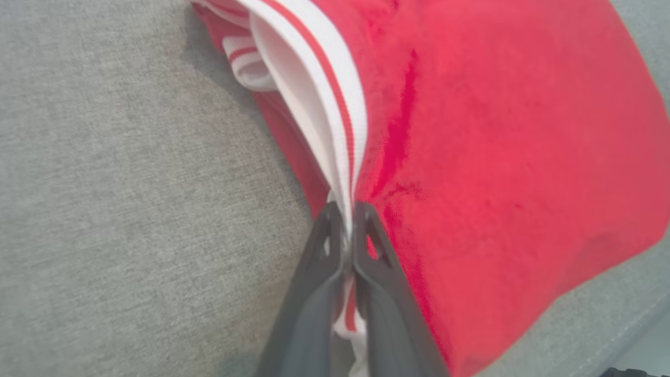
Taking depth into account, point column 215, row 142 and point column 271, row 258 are 4.5 centimetres apart.
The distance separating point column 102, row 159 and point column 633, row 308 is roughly 24.4 centimetres.
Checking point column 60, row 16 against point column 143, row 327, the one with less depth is point column 143, row 327.
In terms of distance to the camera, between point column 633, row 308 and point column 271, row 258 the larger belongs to point column 633, row 308.
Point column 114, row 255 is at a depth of 11.4 centimetres.
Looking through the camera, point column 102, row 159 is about 12.0 centimetres away.
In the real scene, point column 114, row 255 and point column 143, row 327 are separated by 2.3 centimetres, point to point.
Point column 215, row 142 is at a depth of 13.1 centimetres.
